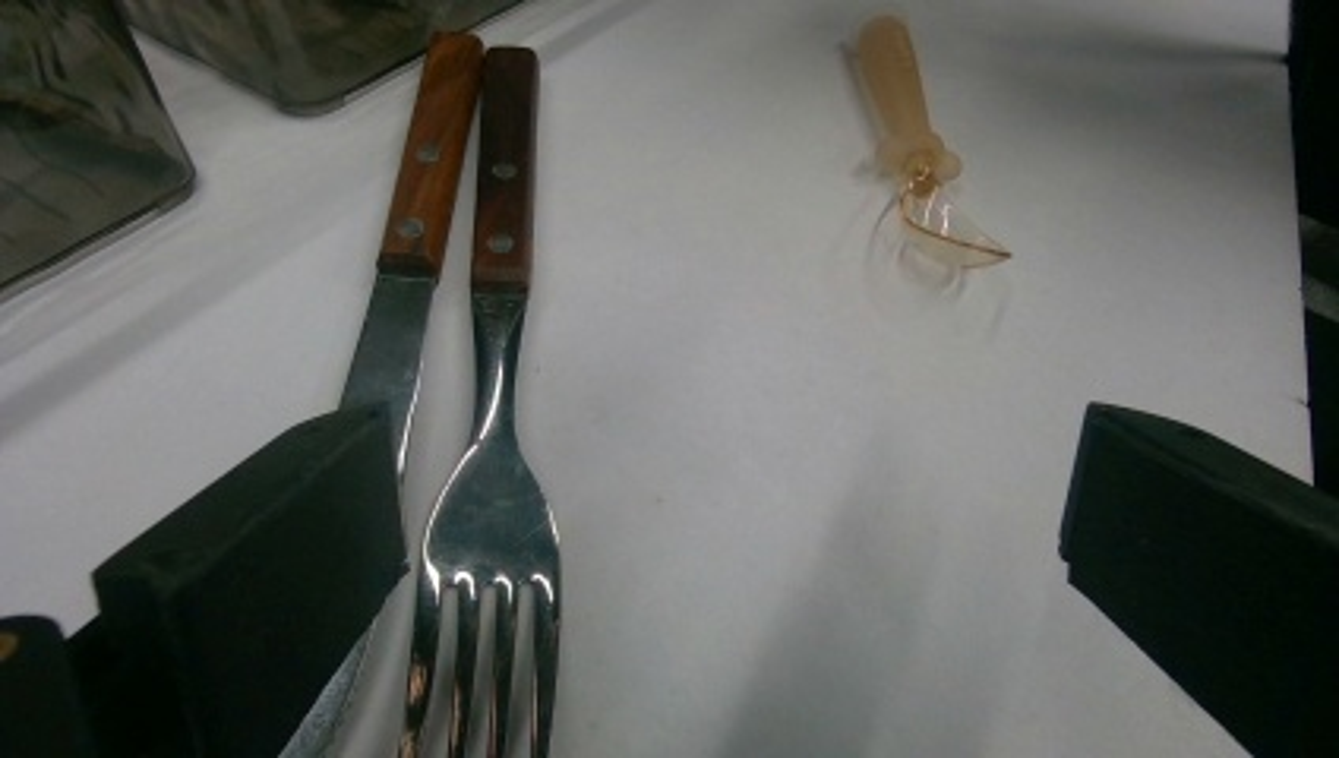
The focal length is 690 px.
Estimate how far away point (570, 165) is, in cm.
19.3
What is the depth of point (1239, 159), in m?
0.25
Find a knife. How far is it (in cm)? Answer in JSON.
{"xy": [386, 355], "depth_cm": 14.1}
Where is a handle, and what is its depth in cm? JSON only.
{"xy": [412, 257], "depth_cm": 15.3}
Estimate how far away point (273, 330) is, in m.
0.15
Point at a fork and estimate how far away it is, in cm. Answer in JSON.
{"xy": [491, 535], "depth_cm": 12.4}
